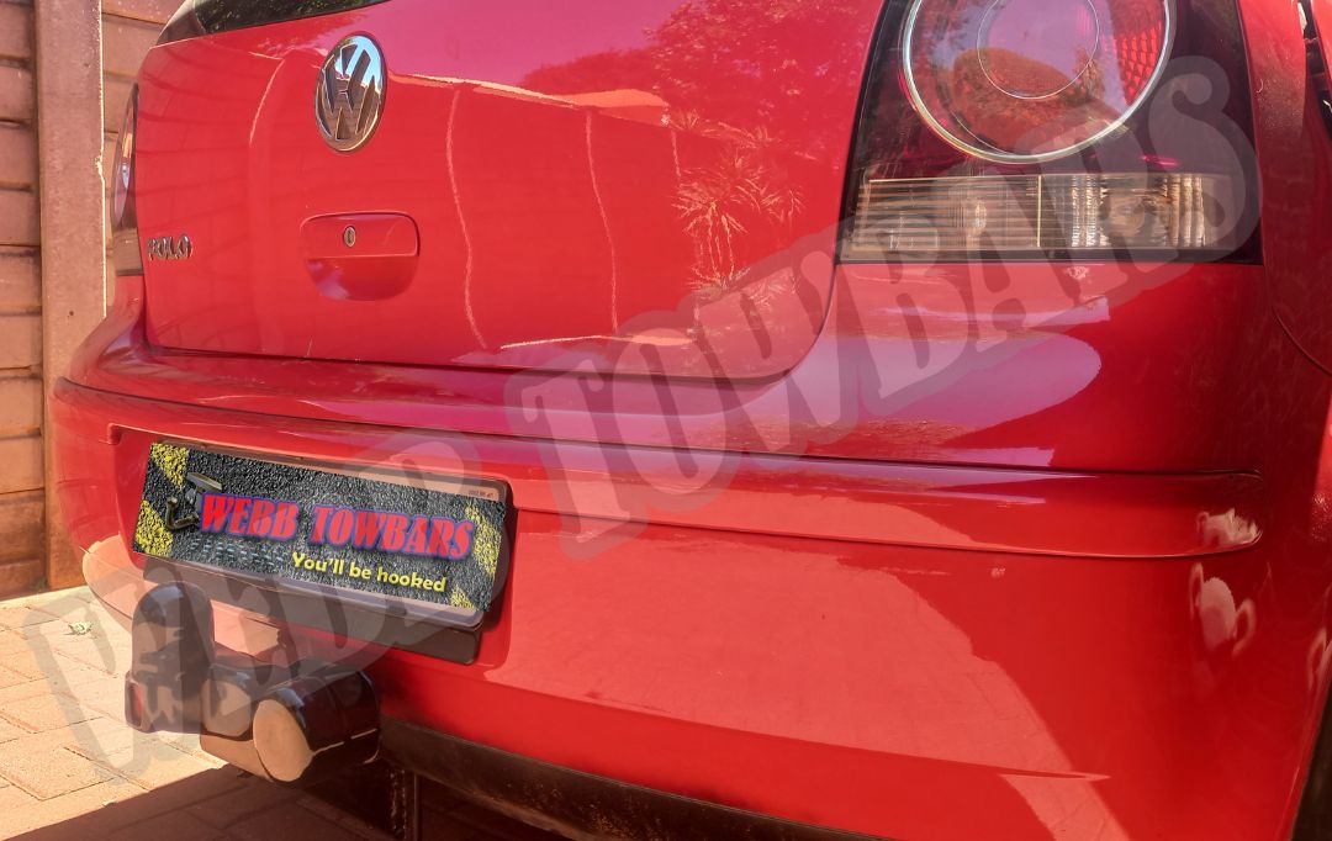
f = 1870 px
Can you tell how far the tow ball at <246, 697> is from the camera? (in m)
1.704
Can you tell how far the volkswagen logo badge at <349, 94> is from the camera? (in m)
1.779
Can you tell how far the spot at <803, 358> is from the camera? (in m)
1.514
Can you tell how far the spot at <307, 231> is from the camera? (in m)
1.836
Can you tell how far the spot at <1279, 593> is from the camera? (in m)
1.454
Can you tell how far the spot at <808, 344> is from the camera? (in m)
1.515
